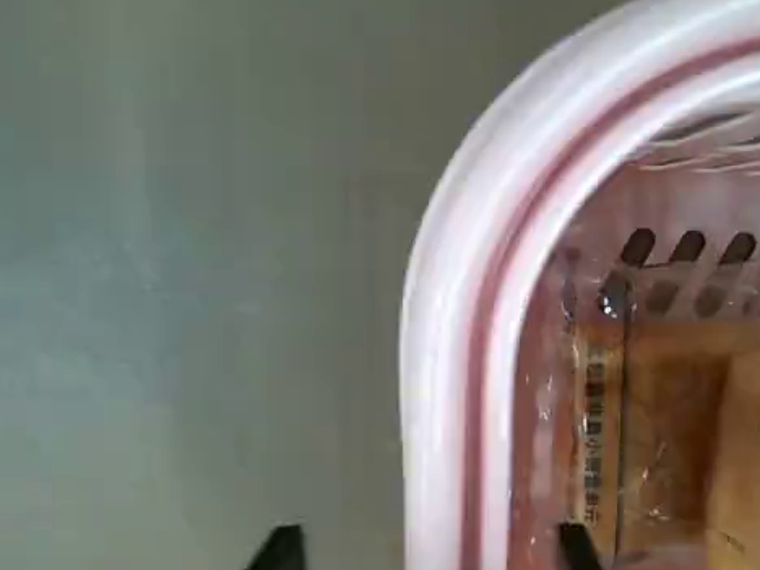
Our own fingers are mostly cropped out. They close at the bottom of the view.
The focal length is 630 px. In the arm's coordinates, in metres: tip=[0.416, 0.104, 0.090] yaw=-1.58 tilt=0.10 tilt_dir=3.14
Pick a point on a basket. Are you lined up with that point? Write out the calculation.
Basket: at (729, 103)
Spot straight below the gripper: (447, 419)
Offset right in the image ≈ 0.042 m
Offset up in the image ≈ 0.096 m
Image right, in the arm's axes = (cos(yaw), sin(yaw)) = (cos(-1.58), sin(-1.58)) = (-0.009, -1.000)
Image up, in the arm's axes = (-sin(yaw), cos(yaw)) = (1.000, -0.009)
Move = offset right × image right + offset up × image up = 0.042 × (-0.009, -1.000) + 0.096 × (1.000, -0.009) = (0.096, -0.043) m
New position = tip + move = (0.416, 0.104) + (0.096, -0.043) = (0.512, 0.061) m
Length of the move = √(0.096² + (-0.043)²) = 0.105 m
Lined up (within 0.02 m)? 0.105 ≥ 0.02, so no
